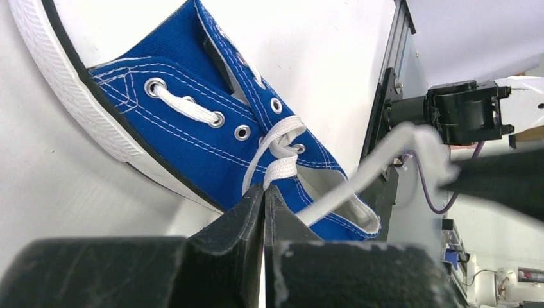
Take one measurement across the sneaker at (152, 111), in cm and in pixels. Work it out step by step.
True span ≈ 8.3 cm
Endpoints: (107, 151), (233, 43)
Span in the image = √((233 − 107)² + (151 − 43)²) = 166 px
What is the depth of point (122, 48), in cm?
11.7
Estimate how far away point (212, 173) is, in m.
0.158
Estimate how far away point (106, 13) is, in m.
0.112
